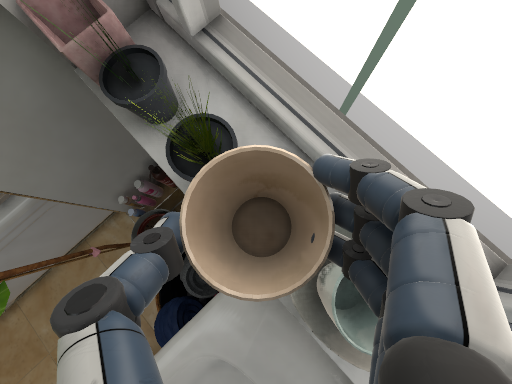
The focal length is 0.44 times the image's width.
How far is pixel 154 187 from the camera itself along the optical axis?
3.427 feet

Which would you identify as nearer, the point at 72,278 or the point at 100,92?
the point at 100,92

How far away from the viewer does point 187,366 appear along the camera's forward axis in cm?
43.5

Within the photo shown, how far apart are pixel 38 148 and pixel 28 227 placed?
0.504 metres

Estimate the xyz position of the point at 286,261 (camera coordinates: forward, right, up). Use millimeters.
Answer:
(168, 22, -49)

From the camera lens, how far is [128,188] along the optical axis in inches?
39.16

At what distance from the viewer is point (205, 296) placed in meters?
0.697

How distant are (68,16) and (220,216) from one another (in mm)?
405

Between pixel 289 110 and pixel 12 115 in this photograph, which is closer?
pixel 289 110

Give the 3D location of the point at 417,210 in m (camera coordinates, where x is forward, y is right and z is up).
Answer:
(0.067, 0.046, -0.005)

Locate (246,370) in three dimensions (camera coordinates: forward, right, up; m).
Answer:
(0.386, -0.015, -0.290)

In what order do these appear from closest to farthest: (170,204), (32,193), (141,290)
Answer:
(141,290), (32,193), (170,204)

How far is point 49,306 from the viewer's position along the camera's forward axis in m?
1.220

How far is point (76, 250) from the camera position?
1.266m

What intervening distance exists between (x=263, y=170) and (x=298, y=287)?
75mm

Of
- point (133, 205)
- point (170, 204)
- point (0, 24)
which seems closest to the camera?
point (0, 24)

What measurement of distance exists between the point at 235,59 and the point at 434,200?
13.98 inches

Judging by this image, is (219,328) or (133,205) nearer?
(219,328)

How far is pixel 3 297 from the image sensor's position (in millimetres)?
302

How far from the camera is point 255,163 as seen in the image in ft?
0.474

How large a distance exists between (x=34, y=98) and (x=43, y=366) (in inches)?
54.03

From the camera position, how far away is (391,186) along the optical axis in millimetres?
83

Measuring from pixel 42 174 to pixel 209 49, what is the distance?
61.6 cm
